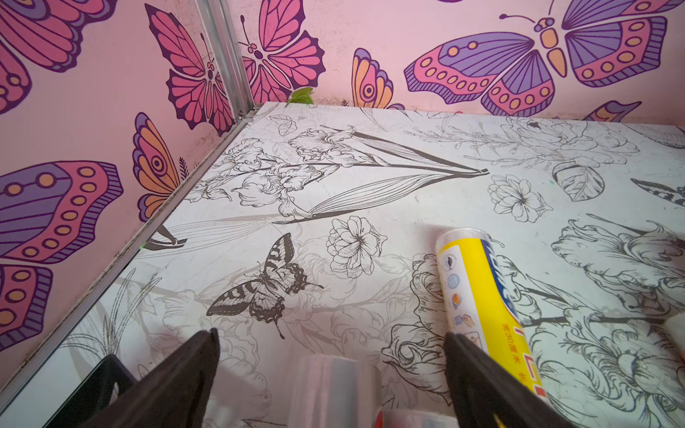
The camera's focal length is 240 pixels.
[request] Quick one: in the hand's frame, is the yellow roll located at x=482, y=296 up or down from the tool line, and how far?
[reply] 2.3 cm down.
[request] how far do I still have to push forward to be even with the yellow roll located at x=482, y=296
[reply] 4.6 cm.
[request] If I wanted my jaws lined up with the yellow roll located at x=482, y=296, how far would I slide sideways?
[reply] 9.3 cm to the right.
